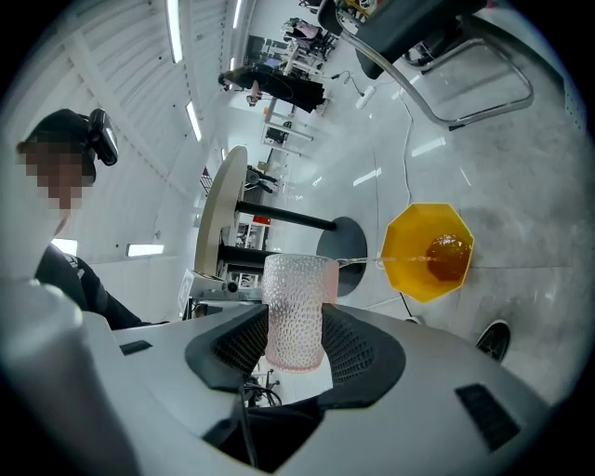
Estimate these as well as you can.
What is the distance between the camera and the spot at pixel (343, 170) (meters)?
1.10 m.
Give an estimate of the distance between the spot at pixel (388, 239) and the spot at pixel (195, 130). (Unit: meters)
4.47 m.
How far away from the viewer does the spot at pixel (388, 239) sit (meters)?
0.35 m.
Distance of the spot at pixel (227, 122) from camera < 3 m? Return a boolean.
False
quick check: the spot at pixel (338, 245) or the spot at pixel (300, 201) closer to cam?
The spot at pixel (338, 245).
The spot at pixel (168, 297) — depth (meters)?
3.21 m.
